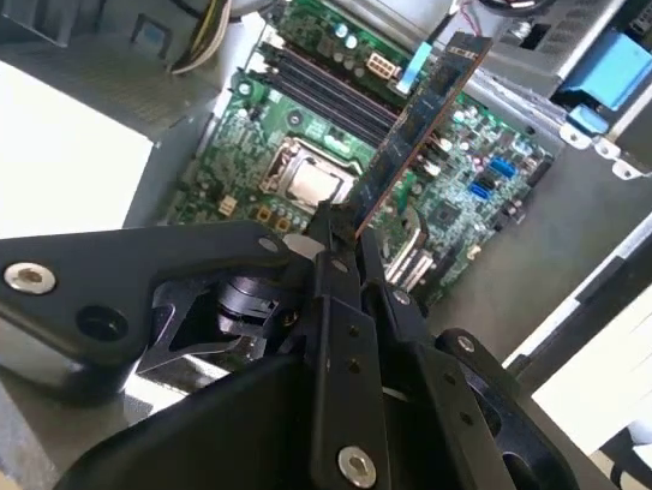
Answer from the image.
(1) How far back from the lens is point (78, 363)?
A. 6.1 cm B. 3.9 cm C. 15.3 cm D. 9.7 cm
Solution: A
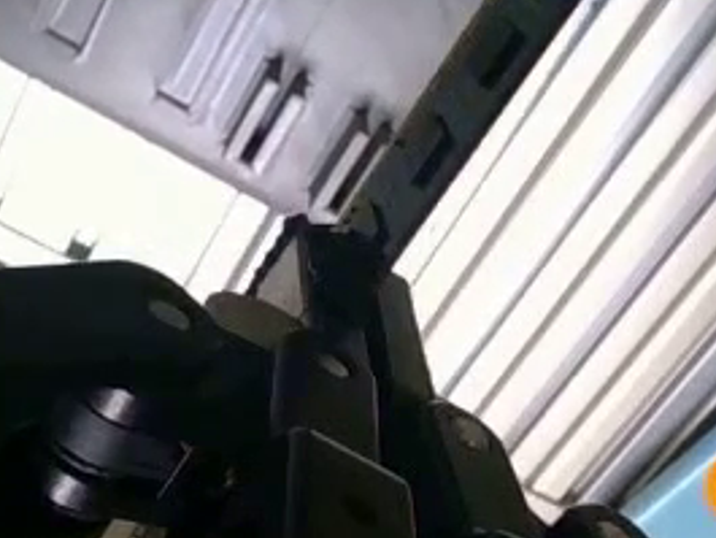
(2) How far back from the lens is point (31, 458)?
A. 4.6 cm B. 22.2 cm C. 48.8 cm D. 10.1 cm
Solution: D
